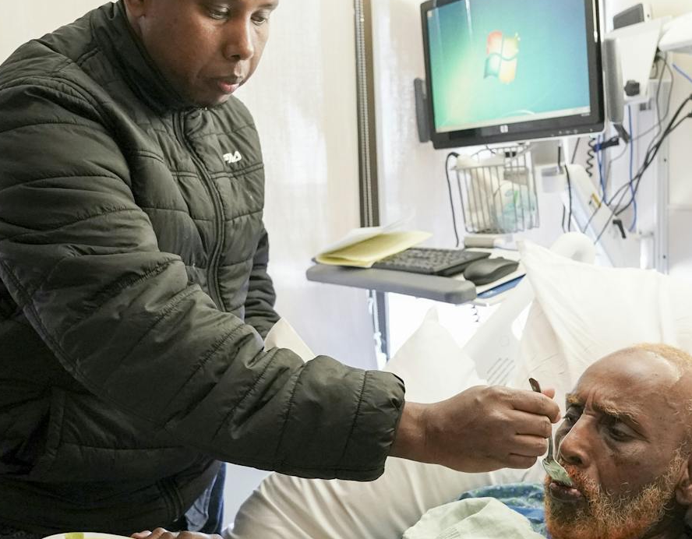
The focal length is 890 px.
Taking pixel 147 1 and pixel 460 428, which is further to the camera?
pixel 147 1

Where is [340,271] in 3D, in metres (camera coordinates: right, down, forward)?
(-0.01, 0.01, 2.38)

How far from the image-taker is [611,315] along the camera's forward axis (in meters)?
1.75

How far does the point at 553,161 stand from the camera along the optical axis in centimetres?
245

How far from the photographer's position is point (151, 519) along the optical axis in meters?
1.43

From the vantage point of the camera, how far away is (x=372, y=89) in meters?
2.98

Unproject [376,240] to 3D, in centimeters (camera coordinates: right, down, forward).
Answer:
(9, -8, 251)

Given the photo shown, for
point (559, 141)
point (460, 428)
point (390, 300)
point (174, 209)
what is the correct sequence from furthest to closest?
1. point (390, 300)
2. point (559, 141)
3. point (174, 209)
4. point (460, 428)

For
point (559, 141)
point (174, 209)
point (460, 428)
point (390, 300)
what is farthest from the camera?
point (390, 300)

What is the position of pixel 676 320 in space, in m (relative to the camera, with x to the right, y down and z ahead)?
(0.64, 0.10, 1.69)

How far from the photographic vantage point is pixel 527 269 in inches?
75.3

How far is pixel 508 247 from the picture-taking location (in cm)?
256

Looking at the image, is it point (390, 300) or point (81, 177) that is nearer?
point (81, 177)

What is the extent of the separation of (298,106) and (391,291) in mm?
943

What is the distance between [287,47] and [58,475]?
1.75 metres

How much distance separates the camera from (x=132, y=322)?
105 centimetres

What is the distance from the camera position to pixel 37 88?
1181mm

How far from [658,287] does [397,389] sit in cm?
93

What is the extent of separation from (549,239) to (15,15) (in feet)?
5.78

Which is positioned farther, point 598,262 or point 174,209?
point 598,262

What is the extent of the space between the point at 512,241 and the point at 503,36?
0.57 m

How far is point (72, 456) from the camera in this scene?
130 centimetres

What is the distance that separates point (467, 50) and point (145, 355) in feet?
5.99
